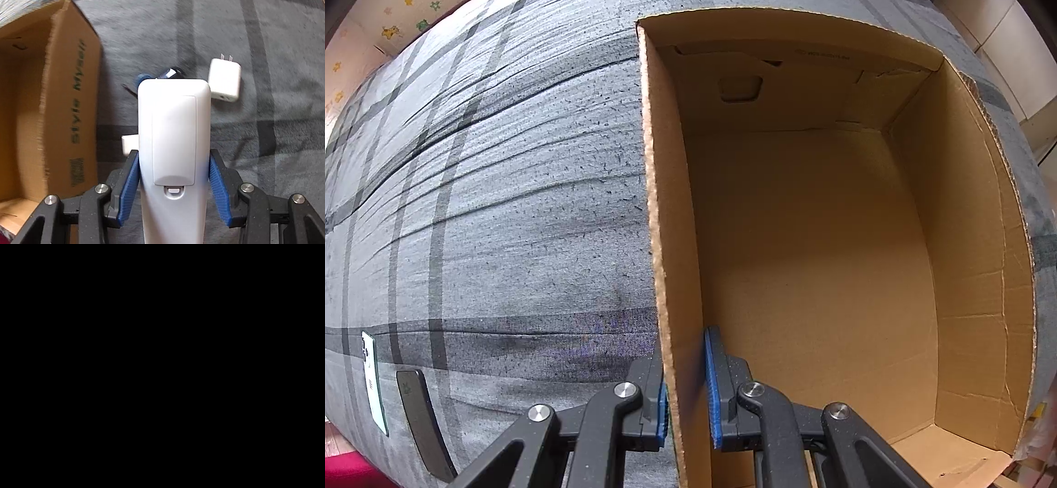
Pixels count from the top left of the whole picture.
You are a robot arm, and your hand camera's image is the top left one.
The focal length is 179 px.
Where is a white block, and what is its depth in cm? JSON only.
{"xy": [129, 143], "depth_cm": 21.9}
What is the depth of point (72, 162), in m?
0.166
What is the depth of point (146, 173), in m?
0.101
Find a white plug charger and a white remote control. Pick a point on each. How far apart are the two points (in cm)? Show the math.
White plug charger: pixel (225, 80), depth: about 22.8 cm
White remote control: pixel (174, 156), depth: about 9.9 cm
Difference across the image: about 9.3 cm
Depth difference = 22.8 - 9.9 = 12.9 cm
Total distance = sqrt(difference across the image^2 + depth difference^2) = sqrt(9.3^2 + 12.9^2) = 15.9 cm
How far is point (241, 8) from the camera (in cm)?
26.4
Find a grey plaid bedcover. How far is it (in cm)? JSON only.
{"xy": [236, 23], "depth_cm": 25.9}
